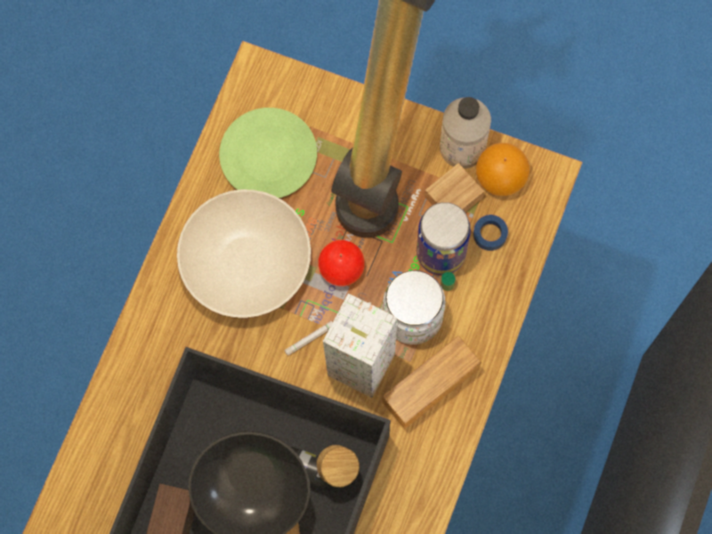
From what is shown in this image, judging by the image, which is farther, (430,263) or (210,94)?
(210,94)

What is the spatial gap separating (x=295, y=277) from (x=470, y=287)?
0.26 m

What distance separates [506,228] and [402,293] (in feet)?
0.71

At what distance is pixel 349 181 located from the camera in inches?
84.53

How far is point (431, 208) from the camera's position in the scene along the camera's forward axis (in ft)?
7.06

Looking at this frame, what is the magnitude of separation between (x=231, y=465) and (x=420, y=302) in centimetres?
34.5

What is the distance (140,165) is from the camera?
330.9 cm

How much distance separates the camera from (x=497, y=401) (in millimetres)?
3154

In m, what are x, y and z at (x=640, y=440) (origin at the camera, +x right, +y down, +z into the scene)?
(0.481, 0.293, 2.601)

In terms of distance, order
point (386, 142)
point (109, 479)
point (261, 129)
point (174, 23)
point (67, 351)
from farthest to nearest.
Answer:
point (174, 23)
point (67, 351)
point (261, 129)
point (109, 479)
point (386, 142)

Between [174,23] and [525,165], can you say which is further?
[174,23]

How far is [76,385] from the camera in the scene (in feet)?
10.41

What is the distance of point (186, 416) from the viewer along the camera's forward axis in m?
2.21

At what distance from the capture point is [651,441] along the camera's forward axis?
243.0 cm

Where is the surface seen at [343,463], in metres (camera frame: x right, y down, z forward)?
(-0.018, 0.270, 2.112)

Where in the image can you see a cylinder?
(448, 281)

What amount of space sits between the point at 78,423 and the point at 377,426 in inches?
17.12

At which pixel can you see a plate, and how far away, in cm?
(268,151), 231.7 cm

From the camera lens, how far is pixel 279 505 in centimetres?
211.2
